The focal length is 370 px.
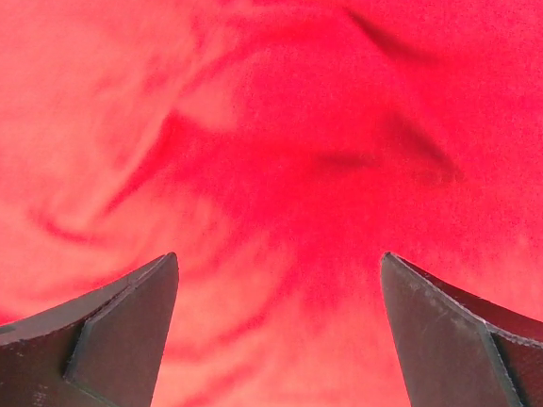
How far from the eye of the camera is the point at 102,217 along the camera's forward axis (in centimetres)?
22.6

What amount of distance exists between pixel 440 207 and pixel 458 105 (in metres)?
0.049

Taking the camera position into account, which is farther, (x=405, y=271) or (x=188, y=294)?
(x=188, y=294)

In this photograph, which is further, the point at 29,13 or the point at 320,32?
the point at 29,13

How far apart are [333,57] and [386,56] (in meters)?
0.023

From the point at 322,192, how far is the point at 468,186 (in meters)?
0.069

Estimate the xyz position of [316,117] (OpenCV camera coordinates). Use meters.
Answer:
(0.021, -0.040, 0.175)

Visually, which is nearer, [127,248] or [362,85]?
[362,85]

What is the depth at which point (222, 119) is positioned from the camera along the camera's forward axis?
185 millimetres

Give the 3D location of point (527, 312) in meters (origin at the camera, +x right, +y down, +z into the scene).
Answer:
(0.138, 0.059, 0.192)

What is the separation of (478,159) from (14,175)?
25.7 cm

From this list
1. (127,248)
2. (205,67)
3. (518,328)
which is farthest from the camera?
(127,248)

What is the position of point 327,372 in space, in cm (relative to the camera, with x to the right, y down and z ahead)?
(3.7, 11.2, 24.0)

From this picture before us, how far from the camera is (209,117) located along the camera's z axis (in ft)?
0.611

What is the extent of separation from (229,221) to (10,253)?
164mm

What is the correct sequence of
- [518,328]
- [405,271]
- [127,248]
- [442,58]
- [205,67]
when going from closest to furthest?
1. [518,328]
2. [405,271]
3. [442,58]
4. [205,67]
5. [127,248]

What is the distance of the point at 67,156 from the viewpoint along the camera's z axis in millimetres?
213

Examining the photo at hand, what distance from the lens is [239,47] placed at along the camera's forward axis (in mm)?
170

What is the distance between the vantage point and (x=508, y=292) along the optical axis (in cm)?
19.0

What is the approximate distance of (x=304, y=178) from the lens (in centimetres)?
18.9

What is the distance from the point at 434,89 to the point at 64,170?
20.1cm

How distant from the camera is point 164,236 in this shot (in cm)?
22.2

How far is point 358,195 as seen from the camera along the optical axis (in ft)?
0.612
